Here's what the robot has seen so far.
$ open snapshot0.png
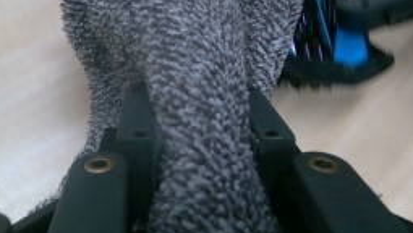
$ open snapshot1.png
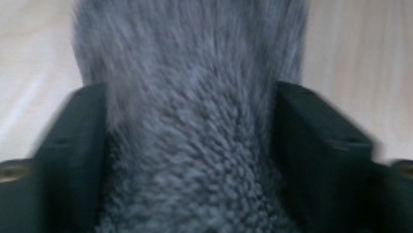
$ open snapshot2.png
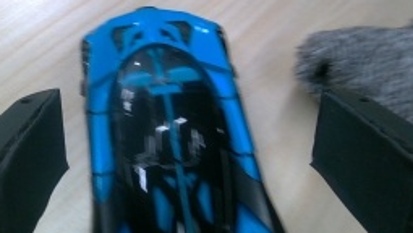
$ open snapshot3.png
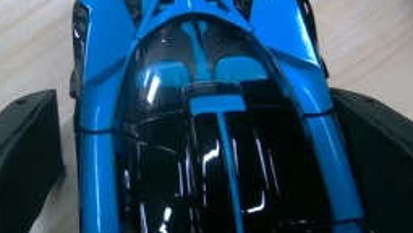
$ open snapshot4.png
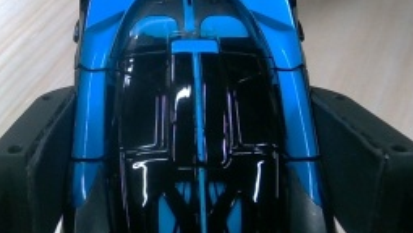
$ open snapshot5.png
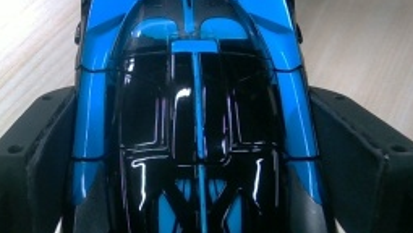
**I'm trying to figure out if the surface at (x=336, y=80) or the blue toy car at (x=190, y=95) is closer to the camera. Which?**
the blue toy car at (x=190, y=95)

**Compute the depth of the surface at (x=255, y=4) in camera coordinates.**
about 9.8 centimeters

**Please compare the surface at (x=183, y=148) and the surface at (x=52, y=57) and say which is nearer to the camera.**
the surface at (x=183, y=148)

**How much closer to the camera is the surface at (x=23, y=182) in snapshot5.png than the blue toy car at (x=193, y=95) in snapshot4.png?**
2.0 centimeters

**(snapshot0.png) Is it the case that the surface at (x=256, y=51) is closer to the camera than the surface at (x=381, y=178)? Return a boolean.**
true

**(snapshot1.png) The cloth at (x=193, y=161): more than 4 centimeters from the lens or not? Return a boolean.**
true

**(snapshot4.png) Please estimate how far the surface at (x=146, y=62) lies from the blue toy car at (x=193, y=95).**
about 1.5 centimeters

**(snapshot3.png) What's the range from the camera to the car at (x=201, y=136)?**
about 6.6 centimeters

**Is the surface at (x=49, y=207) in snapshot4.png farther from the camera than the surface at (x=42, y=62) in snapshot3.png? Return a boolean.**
false

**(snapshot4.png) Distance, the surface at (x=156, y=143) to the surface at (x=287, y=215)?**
about 3.1 centimeters

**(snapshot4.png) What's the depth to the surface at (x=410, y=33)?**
about 21.2 centimeters

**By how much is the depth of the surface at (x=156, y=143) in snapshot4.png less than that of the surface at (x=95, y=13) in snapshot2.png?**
11.6 centimeters

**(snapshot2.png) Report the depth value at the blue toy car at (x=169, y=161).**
about 12.2 centimeters

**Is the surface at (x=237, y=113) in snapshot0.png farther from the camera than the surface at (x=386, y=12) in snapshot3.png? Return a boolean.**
false

